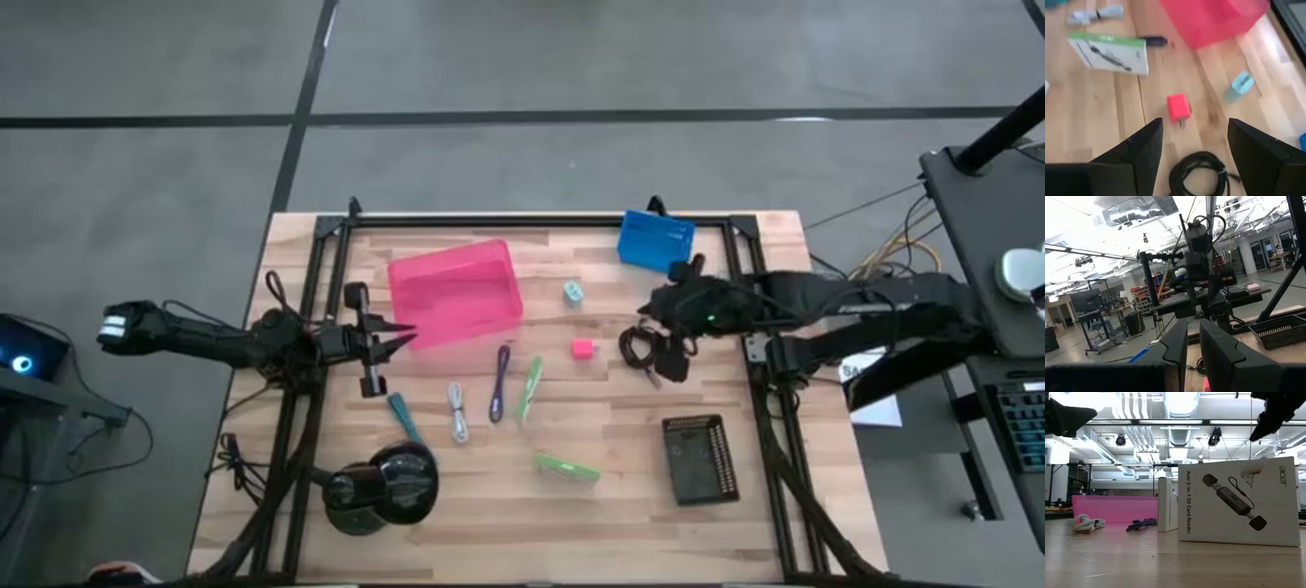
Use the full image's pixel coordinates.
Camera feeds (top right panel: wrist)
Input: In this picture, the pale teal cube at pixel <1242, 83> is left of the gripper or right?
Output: Right
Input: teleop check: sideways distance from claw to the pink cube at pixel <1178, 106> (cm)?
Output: Left: 1.7 centimetres
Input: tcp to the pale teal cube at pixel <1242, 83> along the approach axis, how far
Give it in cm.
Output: 20.1 centimetres
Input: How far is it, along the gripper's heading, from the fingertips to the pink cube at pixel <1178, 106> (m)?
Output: 0.168 metres
